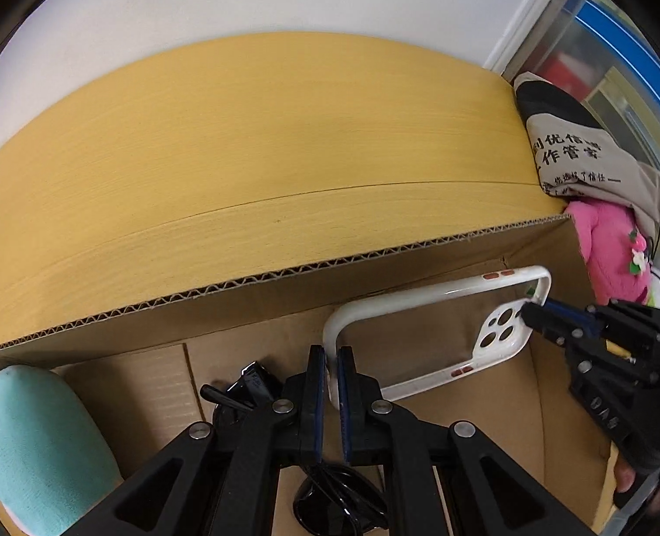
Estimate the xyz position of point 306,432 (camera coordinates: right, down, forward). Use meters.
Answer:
(-0.007, 0.050, 0.070)

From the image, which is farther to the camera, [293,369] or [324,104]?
[324,104]

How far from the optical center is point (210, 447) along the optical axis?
0.189 feet

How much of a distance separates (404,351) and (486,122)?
0.38 metres

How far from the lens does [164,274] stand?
0.17 m

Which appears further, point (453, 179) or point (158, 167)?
point (453, 179)

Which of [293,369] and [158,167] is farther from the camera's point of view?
[158,167]

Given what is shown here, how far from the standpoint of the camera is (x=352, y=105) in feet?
0.87

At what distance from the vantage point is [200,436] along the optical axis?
0.196ft

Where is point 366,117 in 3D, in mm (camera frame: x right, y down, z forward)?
(40, -165, 260)

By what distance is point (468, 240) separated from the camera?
0.392 feet

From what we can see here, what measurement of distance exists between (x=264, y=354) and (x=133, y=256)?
0.13 metres

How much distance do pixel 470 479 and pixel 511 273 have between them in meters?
0.11

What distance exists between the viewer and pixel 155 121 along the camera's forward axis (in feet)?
0.71

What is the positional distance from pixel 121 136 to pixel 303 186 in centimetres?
22.9

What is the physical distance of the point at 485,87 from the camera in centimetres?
39.9

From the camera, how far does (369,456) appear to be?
2.53 inches

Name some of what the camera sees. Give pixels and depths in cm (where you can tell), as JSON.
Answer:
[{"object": "open cardboard box", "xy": [289, 275]}, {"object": "folded grey printed cloth", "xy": [594, 157]}, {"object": "pink plush", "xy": [612, 253]}, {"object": "yellow wooden table", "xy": [267, 135], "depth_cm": 22.7}, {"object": "teal-and-pink plush", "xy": [36, 445]}]
